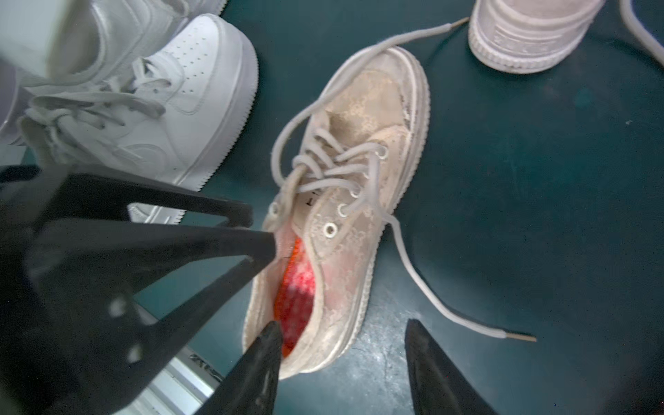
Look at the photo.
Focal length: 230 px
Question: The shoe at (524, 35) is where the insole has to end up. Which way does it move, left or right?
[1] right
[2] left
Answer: [1]

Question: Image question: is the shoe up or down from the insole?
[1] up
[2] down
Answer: [1]

